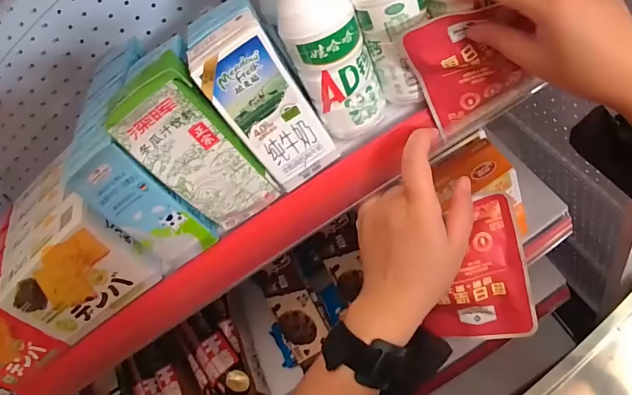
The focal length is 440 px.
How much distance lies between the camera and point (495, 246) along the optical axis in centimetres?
30.3

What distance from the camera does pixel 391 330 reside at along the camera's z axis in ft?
0.945

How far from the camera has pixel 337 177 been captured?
320 millimetres

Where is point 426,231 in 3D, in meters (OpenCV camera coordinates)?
(0.073, 0.023, 0.281)

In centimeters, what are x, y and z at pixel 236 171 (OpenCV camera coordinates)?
(-5.4, -1.7, 29.2)

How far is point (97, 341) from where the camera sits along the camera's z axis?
35.7 centimetres

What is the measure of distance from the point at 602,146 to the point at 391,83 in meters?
0.152

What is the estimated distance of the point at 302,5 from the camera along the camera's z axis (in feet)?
0.791

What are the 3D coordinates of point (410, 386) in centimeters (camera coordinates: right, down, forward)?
(6.6, 15.2, 31.9)

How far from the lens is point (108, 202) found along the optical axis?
275 millimetres

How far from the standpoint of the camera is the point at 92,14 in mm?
439

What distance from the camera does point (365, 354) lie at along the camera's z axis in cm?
28.1

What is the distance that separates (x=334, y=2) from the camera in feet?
0.801
